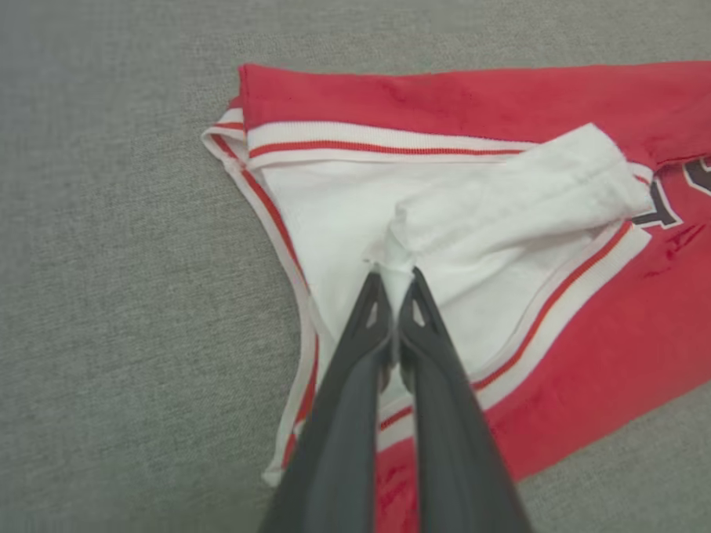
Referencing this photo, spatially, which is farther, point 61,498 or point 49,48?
point 49,48

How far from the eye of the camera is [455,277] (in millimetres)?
138

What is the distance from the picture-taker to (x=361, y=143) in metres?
0.157

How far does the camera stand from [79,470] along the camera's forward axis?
5.00 inches

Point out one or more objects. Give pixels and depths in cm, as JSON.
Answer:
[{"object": "white sleeve", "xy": [507, 206], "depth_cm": 14.1}]

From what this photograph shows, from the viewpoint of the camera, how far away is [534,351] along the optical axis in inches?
5.64

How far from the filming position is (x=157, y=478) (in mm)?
128

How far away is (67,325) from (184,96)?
10.9cm

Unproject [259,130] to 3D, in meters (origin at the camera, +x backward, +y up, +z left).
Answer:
(-0.153, 0.055, 0.038)

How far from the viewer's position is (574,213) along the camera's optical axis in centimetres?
14.3

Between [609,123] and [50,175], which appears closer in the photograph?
[50,175]

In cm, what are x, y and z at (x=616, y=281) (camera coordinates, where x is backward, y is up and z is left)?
(-15.6, -0.7, -11.2)

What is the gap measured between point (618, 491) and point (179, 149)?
0.737 feet

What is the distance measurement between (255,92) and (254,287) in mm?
83

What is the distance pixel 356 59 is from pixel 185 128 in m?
0.091

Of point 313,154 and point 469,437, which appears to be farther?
point 313,154

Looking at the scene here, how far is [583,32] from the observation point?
21.8 centimetres

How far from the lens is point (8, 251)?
0.147 meters
